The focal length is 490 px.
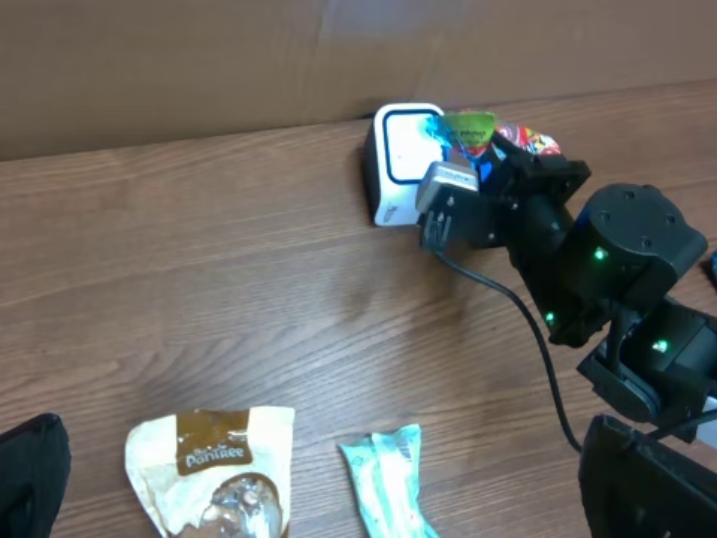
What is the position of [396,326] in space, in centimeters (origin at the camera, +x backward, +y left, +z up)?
(-56.3, -4.2, -6.6)

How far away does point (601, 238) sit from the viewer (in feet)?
1.078

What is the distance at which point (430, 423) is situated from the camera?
533 mm

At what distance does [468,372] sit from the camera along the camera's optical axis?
1.847 ft

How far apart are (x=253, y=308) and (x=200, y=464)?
0.169m

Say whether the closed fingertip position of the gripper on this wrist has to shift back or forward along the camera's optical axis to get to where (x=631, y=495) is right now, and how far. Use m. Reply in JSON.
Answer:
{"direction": "back", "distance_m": 0.021}

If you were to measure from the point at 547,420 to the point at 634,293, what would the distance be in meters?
0.273

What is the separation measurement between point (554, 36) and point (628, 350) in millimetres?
430

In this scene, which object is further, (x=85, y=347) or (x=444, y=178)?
(x=85, y=347)

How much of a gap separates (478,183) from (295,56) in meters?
0.246

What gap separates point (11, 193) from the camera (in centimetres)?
51.3

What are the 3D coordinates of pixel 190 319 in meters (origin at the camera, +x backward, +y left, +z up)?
(-0.512, 0.182, -0.054)

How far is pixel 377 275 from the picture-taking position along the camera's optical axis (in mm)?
580

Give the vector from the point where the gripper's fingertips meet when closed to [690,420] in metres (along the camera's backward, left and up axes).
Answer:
(-0.238, -0.225, -0.066)

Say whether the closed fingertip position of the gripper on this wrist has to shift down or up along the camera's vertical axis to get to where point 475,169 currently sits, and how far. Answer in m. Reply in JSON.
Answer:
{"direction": "up", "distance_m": 0.127}

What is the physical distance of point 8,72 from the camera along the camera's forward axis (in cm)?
43.8

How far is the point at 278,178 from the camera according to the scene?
23.46 inches

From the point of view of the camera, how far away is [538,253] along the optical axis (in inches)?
15.67

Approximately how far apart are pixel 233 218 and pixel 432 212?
26.0cm

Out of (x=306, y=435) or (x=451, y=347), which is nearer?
(x=306, y=435)

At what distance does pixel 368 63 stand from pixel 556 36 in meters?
0.241

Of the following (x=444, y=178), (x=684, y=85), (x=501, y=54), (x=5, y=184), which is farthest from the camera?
(x=684, y=85)

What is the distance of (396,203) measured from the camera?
562mm

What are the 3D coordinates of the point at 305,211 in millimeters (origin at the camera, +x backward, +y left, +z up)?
(-588, 66, 70)

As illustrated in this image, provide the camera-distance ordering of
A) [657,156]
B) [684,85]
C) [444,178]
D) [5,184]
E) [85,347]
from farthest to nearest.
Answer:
[684,85], [657,156], [5,184], [85,347], [444,178]

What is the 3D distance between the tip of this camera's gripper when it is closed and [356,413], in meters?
0.440

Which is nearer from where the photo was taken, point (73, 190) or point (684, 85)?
point (73, 190)
